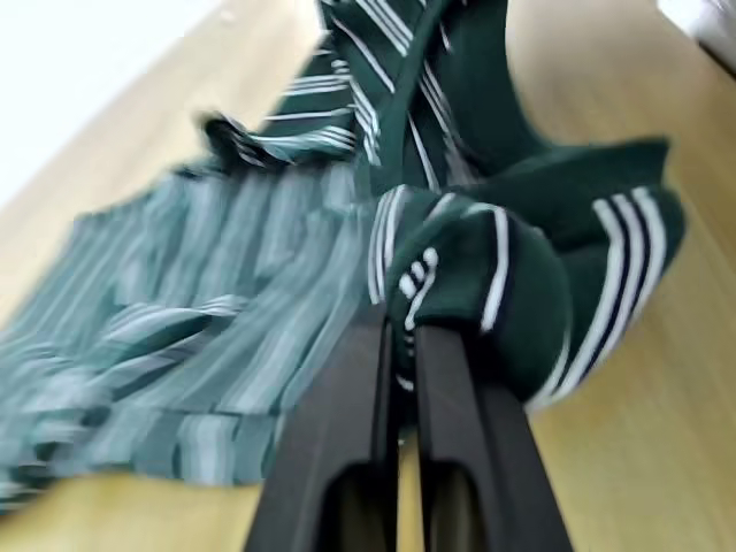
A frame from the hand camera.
[request] Compared with the spot at pixel (482, 71), is the spot at pixel (629, 156) farther from the camera? (yes/no)
[reply] No
[request] which is deeper the spot at pixel (506, 154) or the spot at pixel (367, 119)
[reply] spot at pixel (367, 119)
[request] I'd like to know the distance between the spot at pixel (73, 282) and the spot at pixel (367, 119). Report lengths in millimeters. Just the number.
[reply] 285
[request] Find the real distance, not the image one, between the spot at pixel (313, 278) and the spot at pixel (482, 71). Report lengths in millimeters. Just the number.
[reply] 145
[request] Checking: how far is the spot at pixel (313, 278) from my camera right now (millimeters)? Just the number.
[reply] 205
